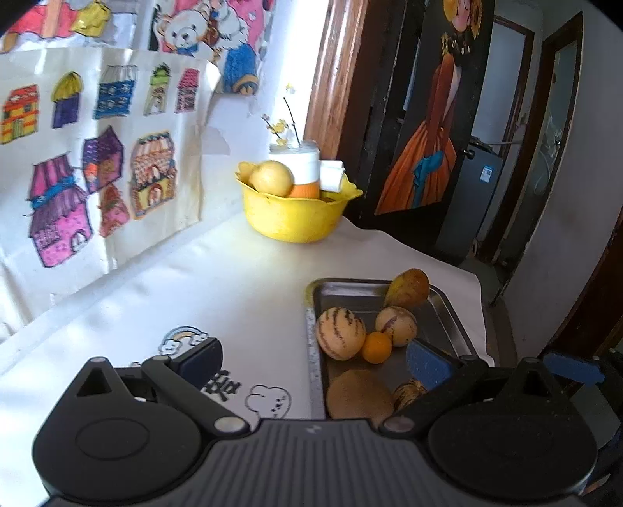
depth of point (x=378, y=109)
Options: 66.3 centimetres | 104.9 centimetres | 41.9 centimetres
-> 66.3 centimetres
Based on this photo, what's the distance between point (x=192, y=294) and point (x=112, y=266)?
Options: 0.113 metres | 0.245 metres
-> 0.113 metres
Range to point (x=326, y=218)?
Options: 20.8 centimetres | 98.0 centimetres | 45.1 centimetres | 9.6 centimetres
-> 45.1 centimetres
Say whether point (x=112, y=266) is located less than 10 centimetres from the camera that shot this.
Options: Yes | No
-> No
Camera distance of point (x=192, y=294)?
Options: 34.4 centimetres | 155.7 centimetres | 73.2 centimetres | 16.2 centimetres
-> 34.4 centimetres
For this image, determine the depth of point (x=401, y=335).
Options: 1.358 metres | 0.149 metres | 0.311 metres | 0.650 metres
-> 0.311 metres
